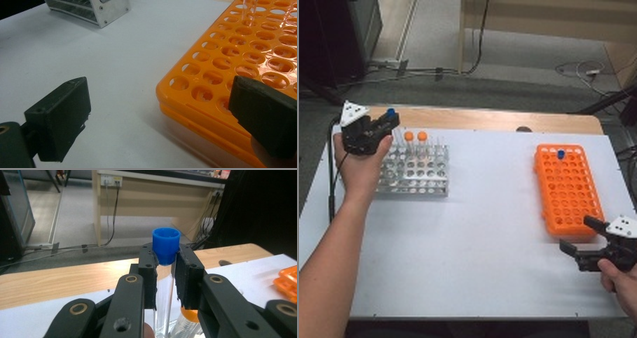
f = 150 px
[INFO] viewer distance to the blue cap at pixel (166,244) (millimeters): 94
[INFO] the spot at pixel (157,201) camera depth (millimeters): 1501
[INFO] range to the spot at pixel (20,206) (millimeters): 1238
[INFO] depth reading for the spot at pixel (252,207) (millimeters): 1189
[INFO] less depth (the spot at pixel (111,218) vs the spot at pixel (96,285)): spot at pixel (96,285)
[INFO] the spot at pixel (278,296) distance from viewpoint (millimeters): 337
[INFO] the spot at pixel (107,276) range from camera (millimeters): 332
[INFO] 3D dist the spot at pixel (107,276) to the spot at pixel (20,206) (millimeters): 1391
